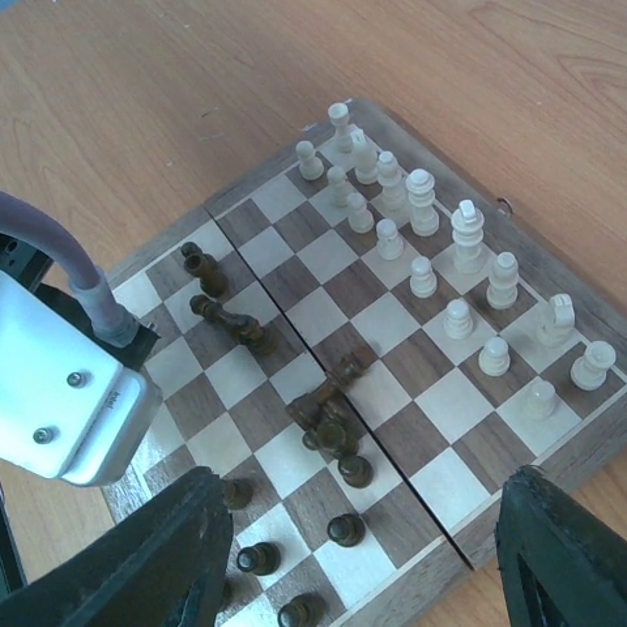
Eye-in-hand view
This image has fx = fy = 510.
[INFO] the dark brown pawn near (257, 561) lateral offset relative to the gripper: Left by 48 mm.
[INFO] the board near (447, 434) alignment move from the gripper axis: Right by 44 mm, down by 100 mm.
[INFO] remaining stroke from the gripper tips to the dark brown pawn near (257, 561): 90 mm.
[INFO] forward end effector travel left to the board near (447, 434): 141 mm.
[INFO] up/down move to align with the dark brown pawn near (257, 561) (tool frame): Down by 133 mm.
